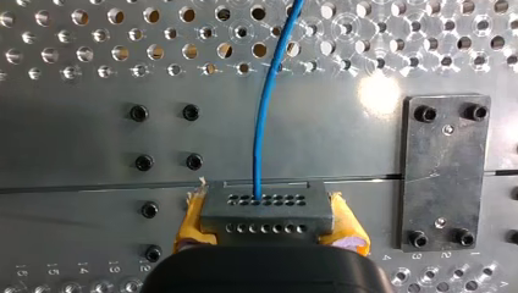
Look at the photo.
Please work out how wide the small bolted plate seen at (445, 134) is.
5.0 centimetres
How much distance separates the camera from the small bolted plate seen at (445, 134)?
22.5 centimetres
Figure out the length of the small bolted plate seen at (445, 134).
10.0 centimetres
